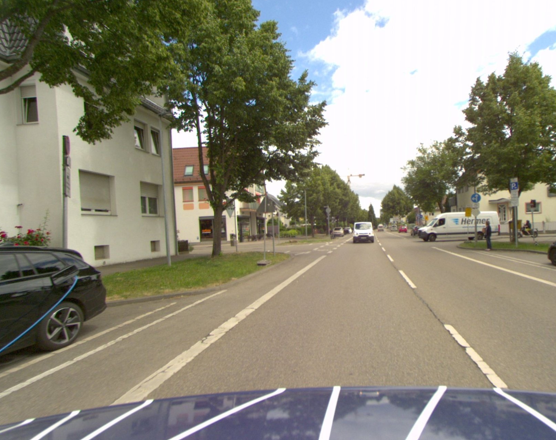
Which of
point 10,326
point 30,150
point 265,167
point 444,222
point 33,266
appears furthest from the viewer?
point 444,222

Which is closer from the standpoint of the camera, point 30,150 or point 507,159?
point 30,150

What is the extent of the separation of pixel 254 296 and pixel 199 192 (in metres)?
30.0

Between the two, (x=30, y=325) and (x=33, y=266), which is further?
(x=33, y=266)

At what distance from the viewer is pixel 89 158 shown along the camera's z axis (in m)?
14.1

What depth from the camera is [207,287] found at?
922 cm

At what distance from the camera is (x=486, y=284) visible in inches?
293

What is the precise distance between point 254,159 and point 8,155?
9.27 meters

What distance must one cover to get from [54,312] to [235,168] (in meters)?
12.1

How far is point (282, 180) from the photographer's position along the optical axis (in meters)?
19.6

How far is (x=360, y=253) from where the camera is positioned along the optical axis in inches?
724

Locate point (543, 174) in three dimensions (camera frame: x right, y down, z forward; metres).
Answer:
(15.19, -2.61, 15.35)

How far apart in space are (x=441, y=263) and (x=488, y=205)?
27.1 m

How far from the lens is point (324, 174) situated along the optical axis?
44.5m

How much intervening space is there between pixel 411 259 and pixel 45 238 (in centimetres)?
1415

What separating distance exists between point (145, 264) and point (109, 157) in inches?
193

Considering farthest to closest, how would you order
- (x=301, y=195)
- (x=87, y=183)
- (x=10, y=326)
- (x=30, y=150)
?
(x=301, y=195) → (x=87, y=183) → (x=30, y=150) → (x=10, y=326)

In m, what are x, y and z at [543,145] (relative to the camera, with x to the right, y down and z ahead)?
(14.90, -4.22, 15.11)

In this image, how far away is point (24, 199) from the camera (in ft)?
43.3

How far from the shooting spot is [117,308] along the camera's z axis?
738cm

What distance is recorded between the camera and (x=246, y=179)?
18.4 metres

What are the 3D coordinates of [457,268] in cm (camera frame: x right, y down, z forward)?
(674, 179, 1055)

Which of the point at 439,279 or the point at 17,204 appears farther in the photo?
the point at 17,204
